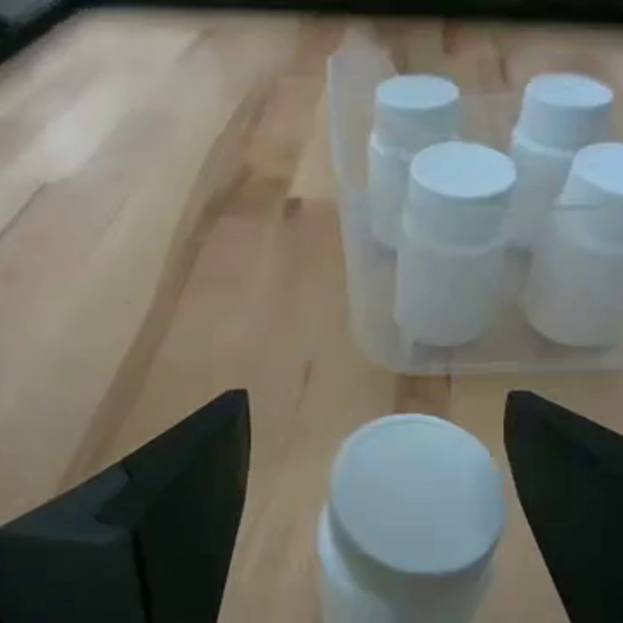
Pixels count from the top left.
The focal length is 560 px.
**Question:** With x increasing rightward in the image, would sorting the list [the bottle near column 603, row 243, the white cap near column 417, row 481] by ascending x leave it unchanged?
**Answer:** no

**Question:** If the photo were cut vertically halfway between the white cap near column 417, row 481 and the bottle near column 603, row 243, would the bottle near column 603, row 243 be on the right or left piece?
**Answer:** right

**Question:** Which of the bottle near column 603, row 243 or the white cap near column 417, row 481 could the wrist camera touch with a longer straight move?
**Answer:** the bottle

